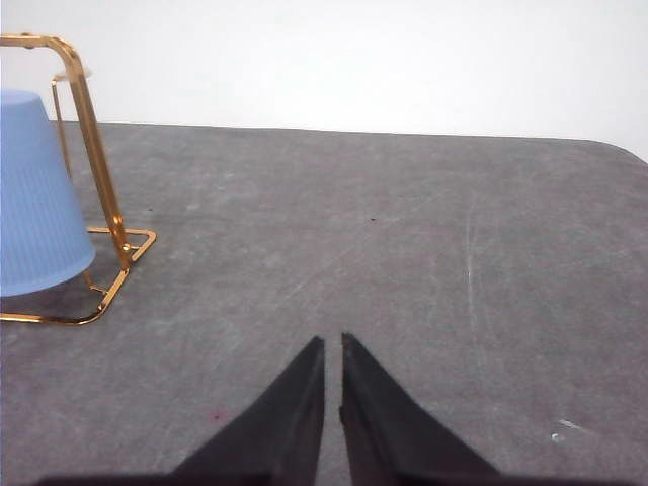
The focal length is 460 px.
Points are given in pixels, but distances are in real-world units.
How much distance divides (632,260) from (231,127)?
0.55m

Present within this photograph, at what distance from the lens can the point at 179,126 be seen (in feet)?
2.31

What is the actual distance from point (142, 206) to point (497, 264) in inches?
13.69

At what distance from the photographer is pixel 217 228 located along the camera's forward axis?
1.417 feet

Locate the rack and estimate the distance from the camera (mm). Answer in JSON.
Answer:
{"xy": [92, 133], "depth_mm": 306}

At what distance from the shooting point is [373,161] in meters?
0.59

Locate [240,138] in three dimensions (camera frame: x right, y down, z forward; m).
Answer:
(-0.133, -0.149, 0.661)

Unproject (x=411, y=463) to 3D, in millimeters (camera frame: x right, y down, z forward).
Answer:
(12, 33, 69)

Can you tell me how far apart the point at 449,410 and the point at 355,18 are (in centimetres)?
53.9

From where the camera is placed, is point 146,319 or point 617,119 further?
point 617,119

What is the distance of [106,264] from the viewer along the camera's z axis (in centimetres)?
37.4

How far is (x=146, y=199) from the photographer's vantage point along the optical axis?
1.576 feet

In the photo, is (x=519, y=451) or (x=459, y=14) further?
(x=459, y=14)

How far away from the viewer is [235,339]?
0.30 metres

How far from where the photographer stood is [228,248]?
40.2 cm

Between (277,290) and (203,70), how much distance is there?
45.0 centimetres

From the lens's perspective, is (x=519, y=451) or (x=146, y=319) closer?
(x=519, y=451)

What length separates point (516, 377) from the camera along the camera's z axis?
11.12 inches
